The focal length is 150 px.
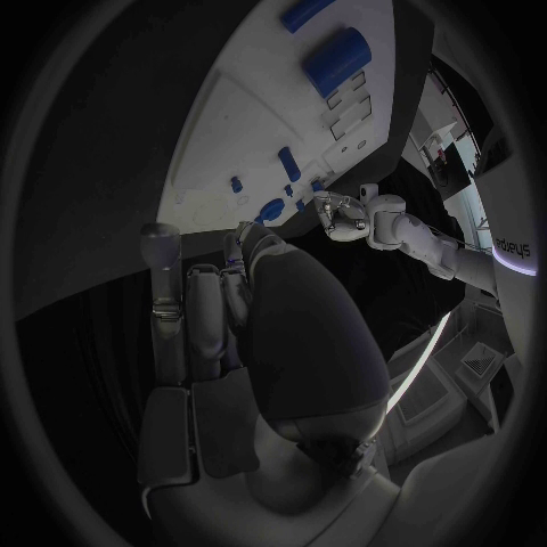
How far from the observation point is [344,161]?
278 mm

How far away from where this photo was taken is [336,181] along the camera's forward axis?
38.7cm

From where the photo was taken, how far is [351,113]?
145mm

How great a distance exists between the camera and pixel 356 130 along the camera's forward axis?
0.192 meters

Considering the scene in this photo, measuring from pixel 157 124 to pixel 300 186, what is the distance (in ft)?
0.941

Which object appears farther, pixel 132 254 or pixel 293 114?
pixel 132 254

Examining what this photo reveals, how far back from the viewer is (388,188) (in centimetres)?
93.8

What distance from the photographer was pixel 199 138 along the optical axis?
0.363ft

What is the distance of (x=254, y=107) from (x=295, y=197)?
267 millimetres

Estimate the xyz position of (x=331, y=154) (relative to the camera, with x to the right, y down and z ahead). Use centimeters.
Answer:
(11.4, -17.5, 23.6)

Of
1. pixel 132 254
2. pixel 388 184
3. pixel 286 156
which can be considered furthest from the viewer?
pixel 388 184

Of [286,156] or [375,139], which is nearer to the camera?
[286,156]

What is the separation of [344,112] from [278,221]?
0.336 m

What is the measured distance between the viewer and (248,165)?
176 millimetres

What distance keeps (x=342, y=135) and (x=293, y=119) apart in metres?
0.085

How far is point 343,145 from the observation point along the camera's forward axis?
0.221 meters

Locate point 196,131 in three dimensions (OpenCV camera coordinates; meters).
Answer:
(-0.064, -0.099, 0.103)

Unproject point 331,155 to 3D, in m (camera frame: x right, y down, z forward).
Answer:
(0.115, -0.176, 0.241)

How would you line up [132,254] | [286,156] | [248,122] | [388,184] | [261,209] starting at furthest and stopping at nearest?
[388,184] → [261,209] → [132,254] → [286,156] → [248,122]

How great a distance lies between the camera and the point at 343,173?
352 mm

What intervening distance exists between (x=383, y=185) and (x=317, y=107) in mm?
1235

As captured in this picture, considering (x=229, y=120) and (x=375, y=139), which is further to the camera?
(x=375, y=139)

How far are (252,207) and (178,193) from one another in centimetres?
16.3
